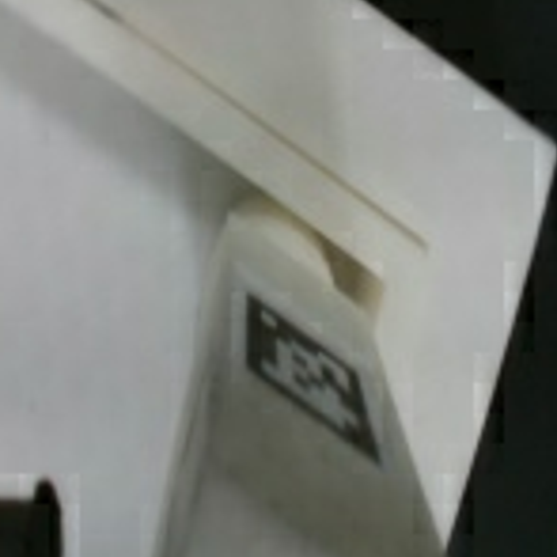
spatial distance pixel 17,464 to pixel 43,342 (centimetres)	2.1
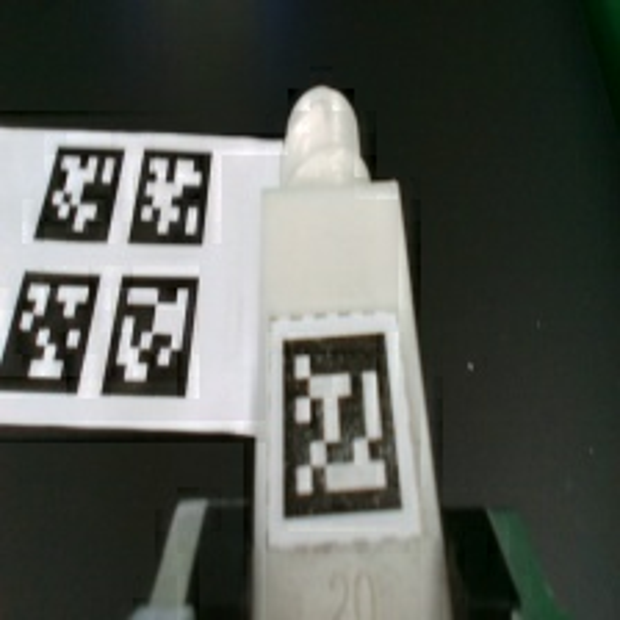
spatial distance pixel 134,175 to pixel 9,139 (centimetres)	9.3
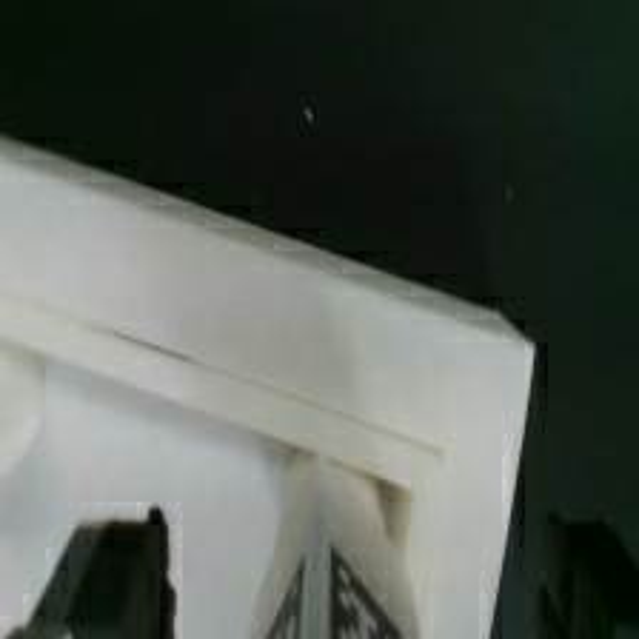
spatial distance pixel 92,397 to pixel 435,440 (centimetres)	11.0
